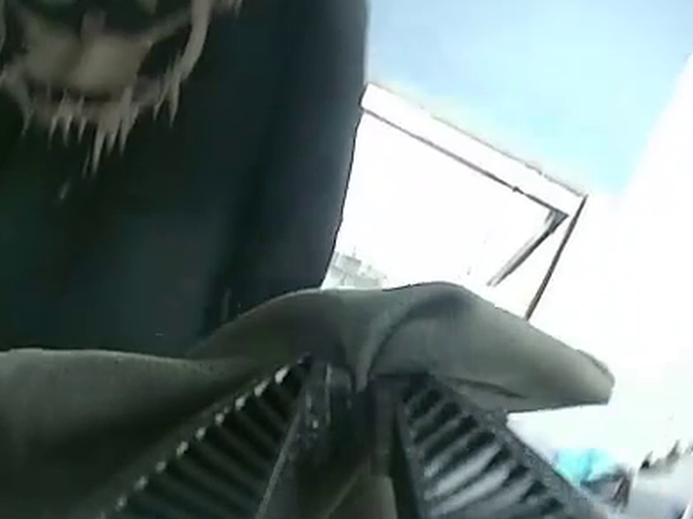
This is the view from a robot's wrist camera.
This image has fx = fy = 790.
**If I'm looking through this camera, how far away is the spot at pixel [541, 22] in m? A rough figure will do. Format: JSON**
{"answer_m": 2.2}

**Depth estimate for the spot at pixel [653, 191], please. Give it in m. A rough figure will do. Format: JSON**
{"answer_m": 2.4}

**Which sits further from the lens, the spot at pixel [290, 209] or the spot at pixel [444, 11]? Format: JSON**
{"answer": "spot at pixel [444, 11]"}

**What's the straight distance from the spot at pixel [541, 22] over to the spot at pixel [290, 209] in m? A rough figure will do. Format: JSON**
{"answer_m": 1.7}

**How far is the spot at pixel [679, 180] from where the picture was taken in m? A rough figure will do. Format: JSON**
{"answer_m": 2.4}

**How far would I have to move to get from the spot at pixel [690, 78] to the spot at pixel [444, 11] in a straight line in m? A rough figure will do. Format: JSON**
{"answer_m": 0.8}

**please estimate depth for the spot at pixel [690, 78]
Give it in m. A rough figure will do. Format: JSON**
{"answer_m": 2.4}

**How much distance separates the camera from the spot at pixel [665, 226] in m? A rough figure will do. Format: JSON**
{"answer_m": 2.4}

